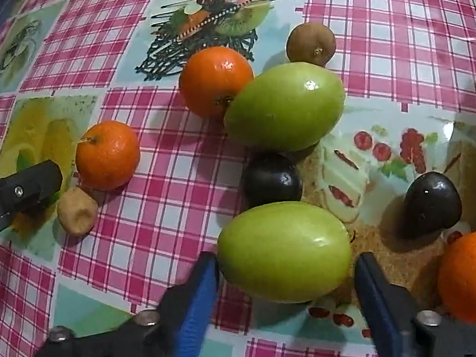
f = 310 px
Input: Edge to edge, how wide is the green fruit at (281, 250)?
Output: about 0.049m
